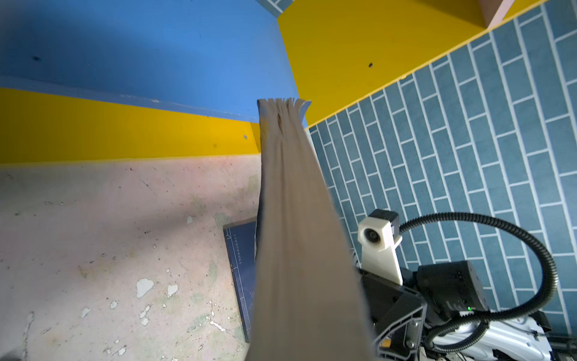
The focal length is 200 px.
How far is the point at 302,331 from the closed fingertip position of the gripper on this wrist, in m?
0.02

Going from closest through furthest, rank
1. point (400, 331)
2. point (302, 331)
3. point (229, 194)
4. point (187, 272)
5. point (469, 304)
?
1. point (302, 331)
2. point (400, 331)
3. point (469, 304)
4. point (187, 272)
5. point (229, 194)

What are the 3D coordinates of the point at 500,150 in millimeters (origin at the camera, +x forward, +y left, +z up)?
(522, -567, 114)

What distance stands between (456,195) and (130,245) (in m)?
0.78

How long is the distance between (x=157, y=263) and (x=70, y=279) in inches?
3.19

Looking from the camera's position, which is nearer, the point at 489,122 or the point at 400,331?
the point at 400,331

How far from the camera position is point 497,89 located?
1.651 feet

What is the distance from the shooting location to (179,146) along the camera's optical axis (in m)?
0.32

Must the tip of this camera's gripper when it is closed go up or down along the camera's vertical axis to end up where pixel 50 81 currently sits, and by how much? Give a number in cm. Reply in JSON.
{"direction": "up", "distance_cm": 11.6}

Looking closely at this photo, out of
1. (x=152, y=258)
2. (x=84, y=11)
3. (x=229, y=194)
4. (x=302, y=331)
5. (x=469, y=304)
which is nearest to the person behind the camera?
(x=302, y=331)

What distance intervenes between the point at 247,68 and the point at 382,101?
21.16 inches

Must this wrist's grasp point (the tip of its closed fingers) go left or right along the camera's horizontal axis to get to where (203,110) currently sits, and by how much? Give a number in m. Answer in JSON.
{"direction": "left", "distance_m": 0.079}

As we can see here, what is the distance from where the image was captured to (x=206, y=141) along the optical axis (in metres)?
0.36

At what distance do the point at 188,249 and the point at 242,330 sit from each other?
16.1cm

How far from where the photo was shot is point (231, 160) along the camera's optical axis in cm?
41.0

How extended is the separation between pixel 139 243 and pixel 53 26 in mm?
208

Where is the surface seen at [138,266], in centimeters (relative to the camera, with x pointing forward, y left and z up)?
(25.3, 17.8, -7.9)

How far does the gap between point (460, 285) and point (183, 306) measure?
33.9 centimetres

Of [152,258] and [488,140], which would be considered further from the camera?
[488,140]

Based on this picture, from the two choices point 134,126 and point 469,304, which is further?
point 134,126

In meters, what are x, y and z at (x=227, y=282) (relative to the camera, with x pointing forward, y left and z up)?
(0.343, 0.090, -0.134)

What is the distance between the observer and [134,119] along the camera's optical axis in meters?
0.28

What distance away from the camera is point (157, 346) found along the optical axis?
24.9cm

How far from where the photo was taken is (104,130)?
0.814 ft

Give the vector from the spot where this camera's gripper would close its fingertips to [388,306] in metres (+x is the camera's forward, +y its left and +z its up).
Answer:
(0.119, -0.114, -0.056)

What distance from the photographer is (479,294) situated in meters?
0.22

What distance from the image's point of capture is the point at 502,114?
0.51 meters
